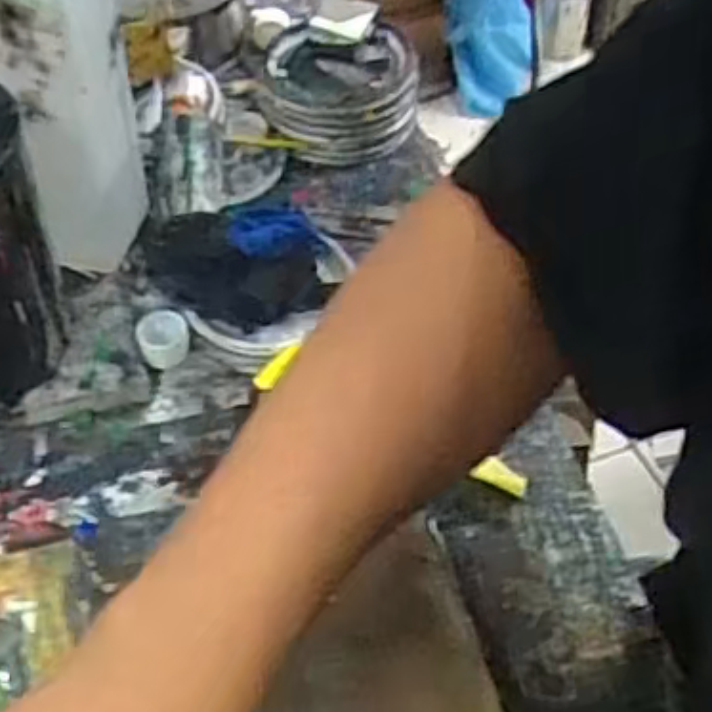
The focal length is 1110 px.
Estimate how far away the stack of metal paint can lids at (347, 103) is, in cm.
73.7
